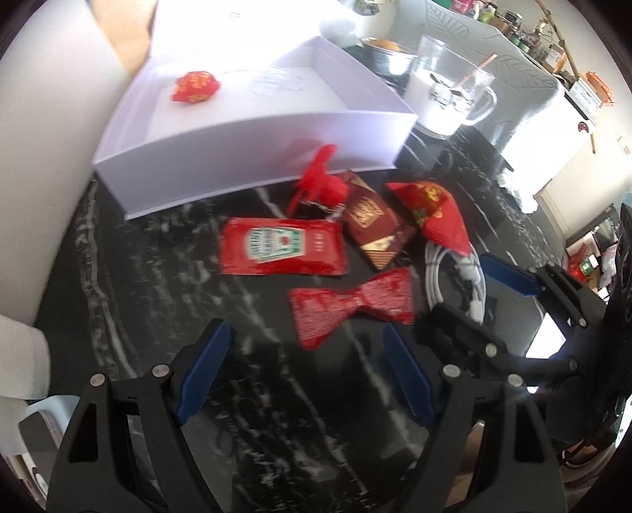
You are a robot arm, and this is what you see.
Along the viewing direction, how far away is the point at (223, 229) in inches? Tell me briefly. Close to 6 inches.
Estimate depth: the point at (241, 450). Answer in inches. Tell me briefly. Maybe 4 inches.
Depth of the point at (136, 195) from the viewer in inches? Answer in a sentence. It's about 5 inches away.
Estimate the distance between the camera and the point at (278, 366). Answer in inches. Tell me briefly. Looks like 5 inches.
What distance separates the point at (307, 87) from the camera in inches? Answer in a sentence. It's roughly 9 inches from the lens.
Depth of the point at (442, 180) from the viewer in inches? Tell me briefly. About 8 inches from the camera.
